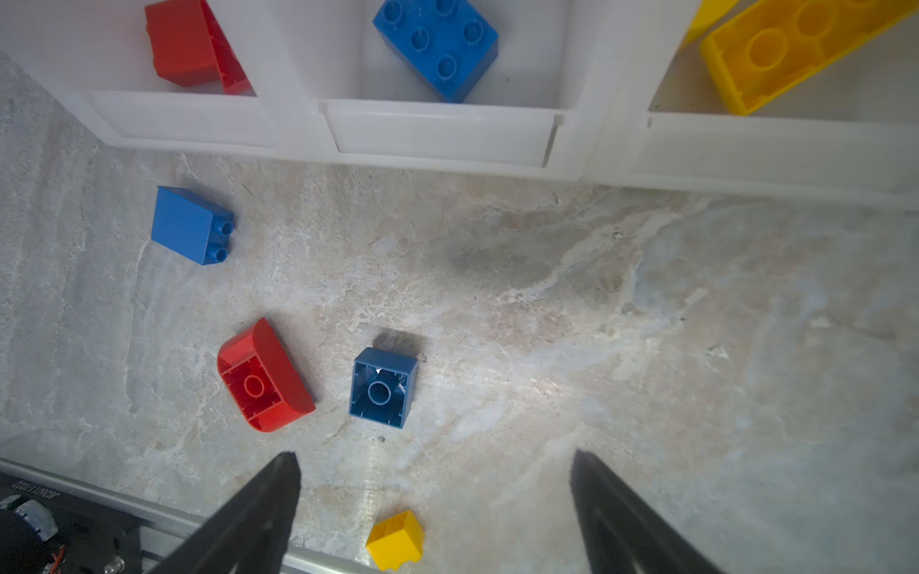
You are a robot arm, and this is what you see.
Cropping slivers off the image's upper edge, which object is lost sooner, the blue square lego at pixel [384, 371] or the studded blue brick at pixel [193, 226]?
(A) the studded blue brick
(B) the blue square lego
A
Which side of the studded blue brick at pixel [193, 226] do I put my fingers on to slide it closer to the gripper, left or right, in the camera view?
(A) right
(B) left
B
